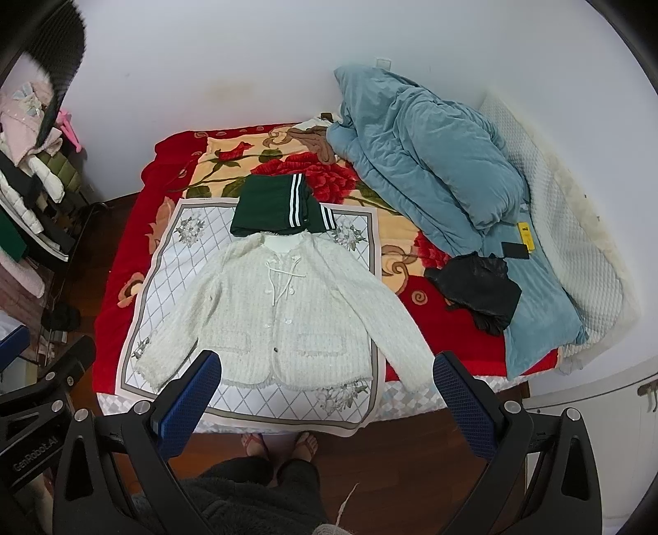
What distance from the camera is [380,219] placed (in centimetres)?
100.0

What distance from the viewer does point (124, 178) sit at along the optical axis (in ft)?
4.658

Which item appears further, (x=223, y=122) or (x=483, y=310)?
(x=223, y=122)

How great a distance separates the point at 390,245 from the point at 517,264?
0.592m

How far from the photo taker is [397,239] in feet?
3.151

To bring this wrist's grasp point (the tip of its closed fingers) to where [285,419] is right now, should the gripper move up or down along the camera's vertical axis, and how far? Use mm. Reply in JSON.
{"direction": "down", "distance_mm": 372}

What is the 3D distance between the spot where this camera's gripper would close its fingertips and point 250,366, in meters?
0.639

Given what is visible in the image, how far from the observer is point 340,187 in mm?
1069

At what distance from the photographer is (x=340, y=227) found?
3.161 ft

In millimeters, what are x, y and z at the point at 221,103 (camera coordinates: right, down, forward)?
(-612, -1022, 1131)

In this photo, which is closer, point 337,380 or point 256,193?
point 337,380

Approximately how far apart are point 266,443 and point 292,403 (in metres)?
0.551

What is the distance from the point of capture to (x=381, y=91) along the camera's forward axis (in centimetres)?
91.0

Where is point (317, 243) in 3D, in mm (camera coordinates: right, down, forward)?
(-33, -127, 890)

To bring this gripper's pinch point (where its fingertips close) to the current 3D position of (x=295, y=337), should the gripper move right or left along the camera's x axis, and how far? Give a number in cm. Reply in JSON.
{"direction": "left", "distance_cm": 9.3}

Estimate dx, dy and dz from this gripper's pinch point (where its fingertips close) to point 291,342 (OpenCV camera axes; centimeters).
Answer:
(-10.6, 15.1, 60.9)

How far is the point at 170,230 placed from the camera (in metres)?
0.923

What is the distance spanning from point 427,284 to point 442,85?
123.8cm

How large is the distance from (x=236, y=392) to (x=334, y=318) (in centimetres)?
37.7

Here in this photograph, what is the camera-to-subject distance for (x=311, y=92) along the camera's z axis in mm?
1152

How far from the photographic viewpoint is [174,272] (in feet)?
2.748

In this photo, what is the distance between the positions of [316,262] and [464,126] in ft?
2.533

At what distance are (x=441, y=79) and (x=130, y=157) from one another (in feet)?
6.971

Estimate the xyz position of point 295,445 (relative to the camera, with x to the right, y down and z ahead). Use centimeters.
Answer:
(-14.1, 74.8, 97.3)

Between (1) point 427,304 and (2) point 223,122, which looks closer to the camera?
(1) point 427,304
